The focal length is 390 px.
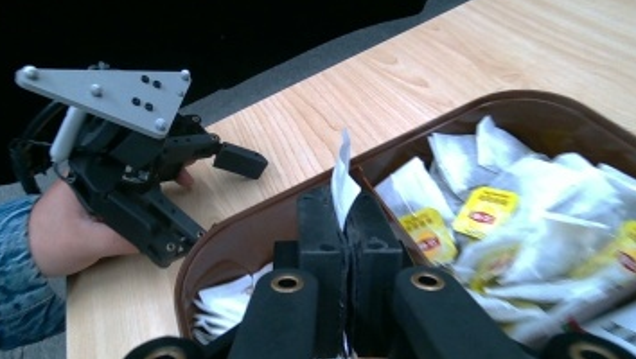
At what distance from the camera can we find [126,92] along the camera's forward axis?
20.8cm

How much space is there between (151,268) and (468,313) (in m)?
0.283

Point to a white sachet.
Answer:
(342,180)

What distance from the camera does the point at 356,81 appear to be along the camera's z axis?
390 millimetres

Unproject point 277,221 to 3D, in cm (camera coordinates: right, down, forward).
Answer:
(-2.5, 2.6, 24.1)

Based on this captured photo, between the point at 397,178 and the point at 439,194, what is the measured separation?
0.027m

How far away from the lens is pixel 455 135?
254 millimetres

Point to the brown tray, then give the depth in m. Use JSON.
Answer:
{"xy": [216, 248], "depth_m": 0.230}

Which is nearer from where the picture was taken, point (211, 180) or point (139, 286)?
point (139, 286)

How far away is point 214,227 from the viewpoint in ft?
0.745

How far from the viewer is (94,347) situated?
0.858 feet

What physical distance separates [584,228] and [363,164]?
0.117m

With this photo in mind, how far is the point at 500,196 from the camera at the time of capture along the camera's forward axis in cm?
21.7

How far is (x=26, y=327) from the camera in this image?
0.906 feet

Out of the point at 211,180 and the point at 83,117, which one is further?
the point at 211,180

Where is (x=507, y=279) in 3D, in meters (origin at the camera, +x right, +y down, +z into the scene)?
(0.092, 0.049, 0.193)

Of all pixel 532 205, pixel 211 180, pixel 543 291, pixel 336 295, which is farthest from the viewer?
pixel 211 180

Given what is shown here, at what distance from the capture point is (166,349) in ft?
0.176

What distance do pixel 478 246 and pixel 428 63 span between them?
0.240m
